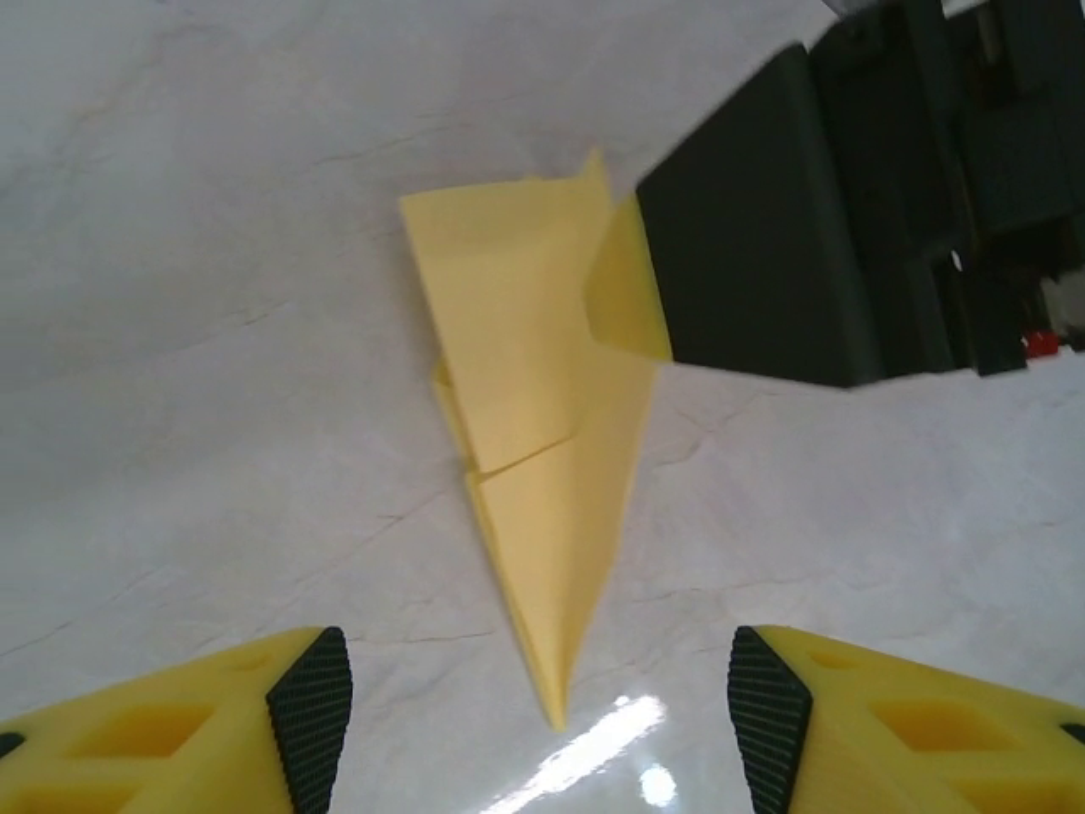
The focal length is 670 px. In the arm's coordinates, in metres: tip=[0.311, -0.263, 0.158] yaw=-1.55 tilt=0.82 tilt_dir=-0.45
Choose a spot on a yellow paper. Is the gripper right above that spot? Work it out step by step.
Yellow paper: at (545, 402)
Going straight down, the gripper lands at: (349, 617)
Gap right in the image ~ 0.067 m
Gap up in the image ~ 0.077 m
Image right, in the arm's axes = (cos(yaw), sin(yaw)) = (cos(-1.55), sin(-1.55)) = (0.021, -1.000)
Image up, in the arm's axes = (-sin(yaw), cos(yaw)) = (1.000, 0.021)
Move = gap right * image right + gap up * image up = 0.067 * (0.021, -1.000) + 0.077 * (1.000, 0.021) = (0.078, -0.065) m
Target = tip + move = (0.311, -0.263) + (0.078, -0.065) = (0.389, -0.328) m
Length of the move = sqrt(0.078**2 + (-0.065)**2) = 0.102 m
Lined up (within 0.02 m)? 0.102 >= 0.02, so no
